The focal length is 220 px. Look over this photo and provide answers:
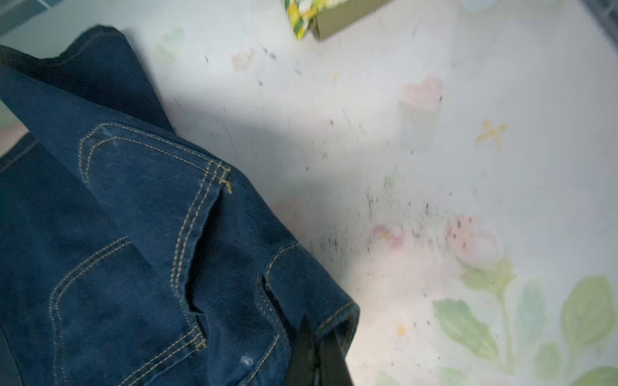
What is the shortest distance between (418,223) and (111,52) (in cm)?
36.3

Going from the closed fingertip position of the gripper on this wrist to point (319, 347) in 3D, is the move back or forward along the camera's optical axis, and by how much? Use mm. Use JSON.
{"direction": "back", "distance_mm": 18}

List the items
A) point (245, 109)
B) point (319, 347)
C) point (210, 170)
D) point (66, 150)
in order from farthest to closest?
point (245, 109)
point (66, 150)
point (210, 170)
point (319, 347)

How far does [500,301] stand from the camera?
166 mm

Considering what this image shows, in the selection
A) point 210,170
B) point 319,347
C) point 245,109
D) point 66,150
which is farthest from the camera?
point 245,109

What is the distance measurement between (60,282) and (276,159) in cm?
22.0

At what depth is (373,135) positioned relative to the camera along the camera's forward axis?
0.20 m

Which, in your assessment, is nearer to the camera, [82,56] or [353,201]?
[353,201]

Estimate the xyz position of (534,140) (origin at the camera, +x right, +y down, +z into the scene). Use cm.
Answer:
(18.6, -4.5, 18.0)

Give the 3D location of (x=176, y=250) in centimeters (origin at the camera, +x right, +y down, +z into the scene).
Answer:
(-8.8, 3.2, 14.3)

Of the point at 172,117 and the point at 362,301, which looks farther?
the point at 172,117

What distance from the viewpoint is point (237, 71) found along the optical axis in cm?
23.9

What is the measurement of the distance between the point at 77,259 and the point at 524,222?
0.39 metres

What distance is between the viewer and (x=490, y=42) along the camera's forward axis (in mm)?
198

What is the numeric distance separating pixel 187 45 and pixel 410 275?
333mm

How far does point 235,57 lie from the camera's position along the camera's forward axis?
0.795ft

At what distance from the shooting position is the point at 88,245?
0.20 m

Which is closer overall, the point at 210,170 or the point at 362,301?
the point at 210,170

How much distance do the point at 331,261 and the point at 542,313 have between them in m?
0.16

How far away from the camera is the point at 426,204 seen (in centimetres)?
18.5

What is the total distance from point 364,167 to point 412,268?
3.53 inches

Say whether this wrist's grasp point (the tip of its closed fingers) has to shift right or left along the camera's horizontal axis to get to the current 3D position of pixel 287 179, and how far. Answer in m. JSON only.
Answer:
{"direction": "left", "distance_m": 0.022}

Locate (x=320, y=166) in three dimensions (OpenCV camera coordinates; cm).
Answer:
(1.0, -2.8, 20.6)

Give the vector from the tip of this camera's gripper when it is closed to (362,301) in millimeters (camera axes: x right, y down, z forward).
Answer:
(44, 30, 87)

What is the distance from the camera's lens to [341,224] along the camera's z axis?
7.66 inches

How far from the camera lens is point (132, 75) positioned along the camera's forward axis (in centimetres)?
24.4

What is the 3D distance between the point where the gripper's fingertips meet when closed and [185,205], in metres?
0.10
